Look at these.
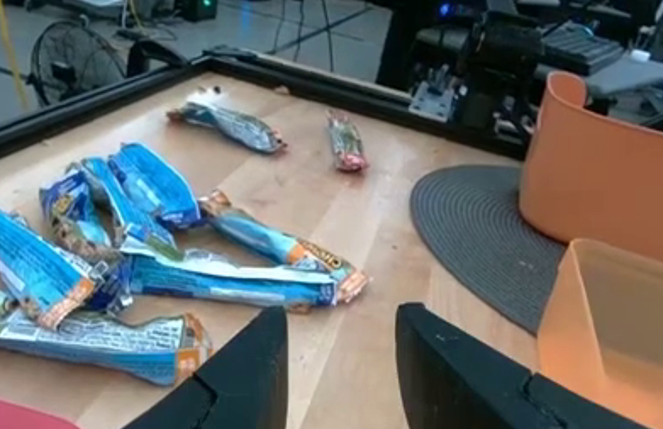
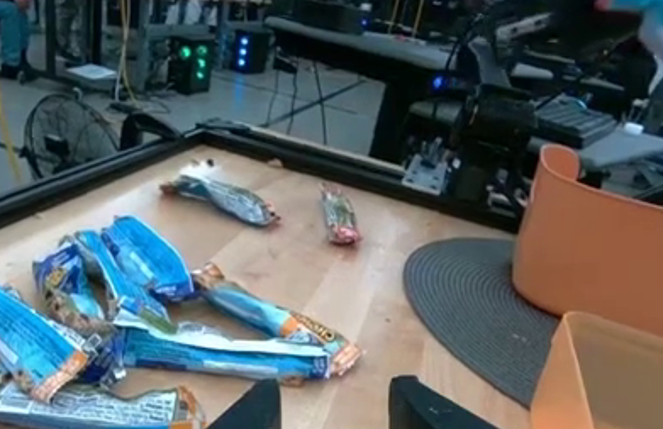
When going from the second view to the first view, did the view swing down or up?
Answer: down
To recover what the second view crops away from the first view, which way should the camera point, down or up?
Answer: down
